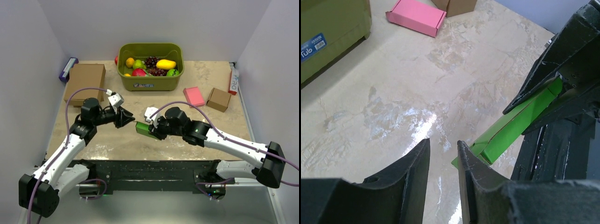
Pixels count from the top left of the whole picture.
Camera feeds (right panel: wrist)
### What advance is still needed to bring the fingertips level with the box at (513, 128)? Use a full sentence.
The remaining forward travel before the fingers are even with the box at (513, 128) is 27 mm.

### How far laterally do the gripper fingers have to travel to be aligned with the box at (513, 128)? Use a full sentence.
The lateral shift required before the jaws line up with the box at (513, 128) is 68 mm to the right.

